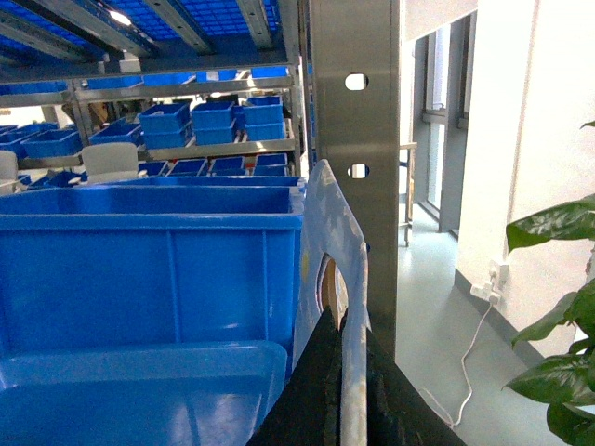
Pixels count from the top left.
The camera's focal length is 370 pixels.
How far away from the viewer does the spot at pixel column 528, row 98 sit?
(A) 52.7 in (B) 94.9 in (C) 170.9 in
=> (A)
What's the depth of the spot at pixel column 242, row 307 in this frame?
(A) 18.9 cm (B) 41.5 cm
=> (B)
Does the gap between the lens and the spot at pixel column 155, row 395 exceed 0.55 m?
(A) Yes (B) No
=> (B)
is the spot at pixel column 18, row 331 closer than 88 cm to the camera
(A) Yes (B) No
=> (A)
